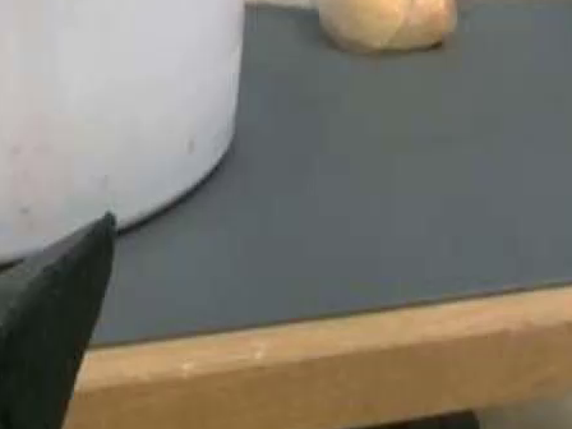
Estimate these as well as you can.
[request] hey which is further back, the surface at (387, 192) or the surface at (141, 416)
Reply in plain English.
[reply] The surface at (387, 192) sits farther back.
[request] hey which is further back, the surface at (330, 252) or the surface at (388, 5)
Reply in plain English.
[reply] The surface at (388, 5) sits farther back.
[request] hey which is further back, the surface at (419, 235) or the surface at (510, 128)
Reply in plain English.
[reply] The surface at (510, 128) sits farther back.
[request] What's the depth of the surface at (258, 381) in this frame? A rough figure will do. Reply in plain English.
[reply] About 19cm from the camera.
